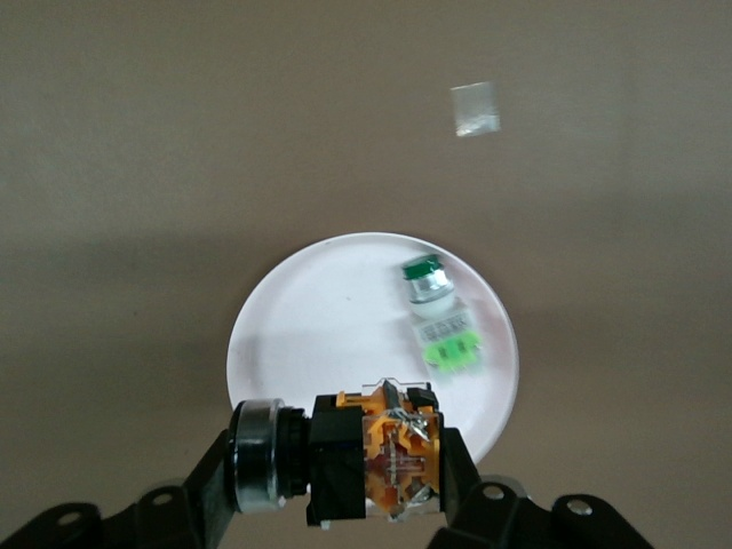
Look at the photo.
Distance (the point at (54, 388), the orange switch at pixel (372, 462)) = 27 cm
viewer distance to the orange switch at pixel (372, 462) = 14 cm
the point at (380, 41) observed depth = 26 cm
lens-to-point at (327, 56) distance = 26 cm
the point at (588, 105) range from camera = 27 cm
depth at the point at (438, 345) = 26 cm
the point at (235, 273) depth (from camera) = 28 cm
